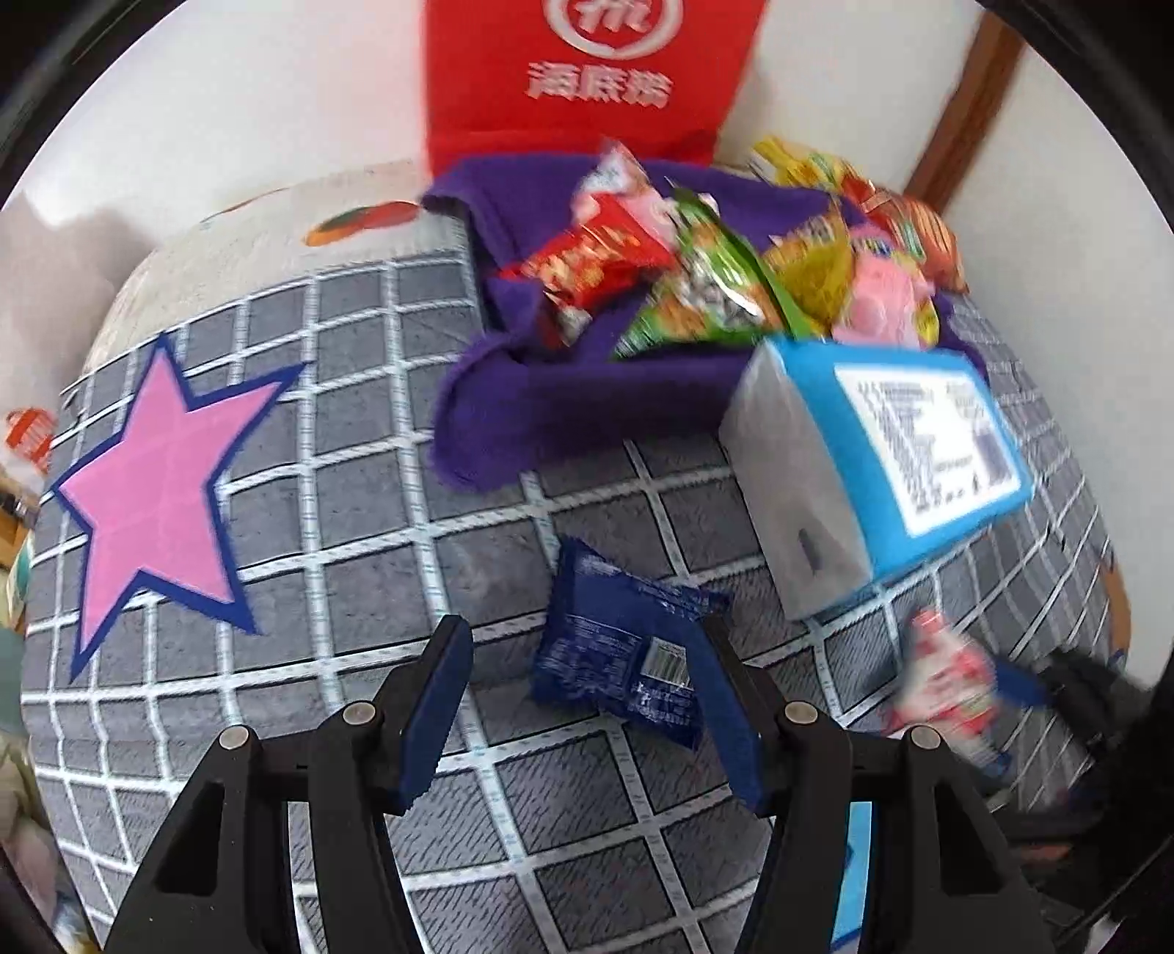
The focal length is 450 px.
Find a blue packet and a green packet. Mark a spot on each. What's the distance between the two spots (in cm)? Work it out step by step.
Blue packet: pixel (617, 630), depth ≈ 12.7 cm
Green packet: pixel (719, 299), depth ≈ 13.8 cm
Gap in the image plane ≈ 11.3 cm
Depth gap = 13.8 - 12.7 = 1.1 cm
Distance = √(gap in the image plane² + depth gap²) = √(11.3² + 1.1²) = 11.4 cm
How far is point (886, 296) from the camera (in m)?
0.182
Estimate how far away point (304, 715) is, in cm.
11.5
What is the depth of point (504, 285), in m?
0.163
